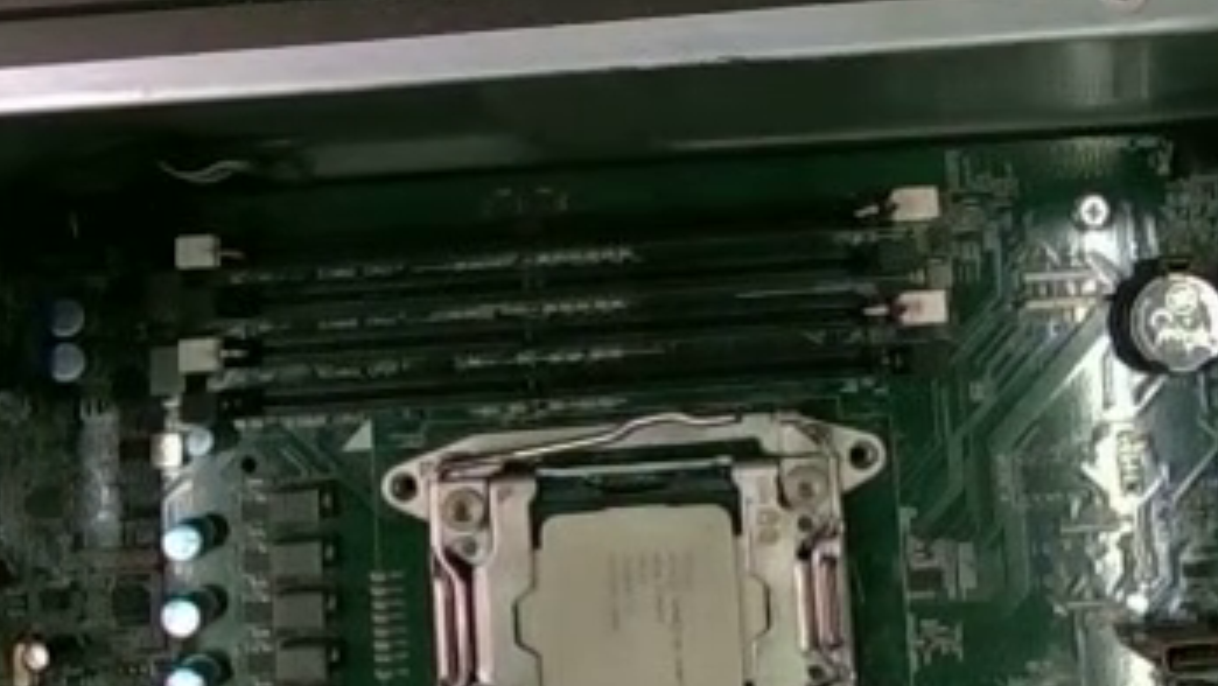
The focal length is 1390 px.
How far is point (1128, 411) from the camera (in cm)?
28.6
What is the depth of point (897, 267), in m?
0.273
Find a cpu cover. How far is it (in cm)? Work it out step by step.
Position in the image: (456, 579)
Edge pixels: (435, 625), (847, 594)
Span in the image = √((847 - 435)² + (625 - 594)²) = 413 px
Physical span ≈ 8.2 cm
Depth = focal length · physical span / span in the image = 1390 · 8.2 / 413 = 27.6 cm
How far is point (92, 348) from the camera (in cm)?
28.7
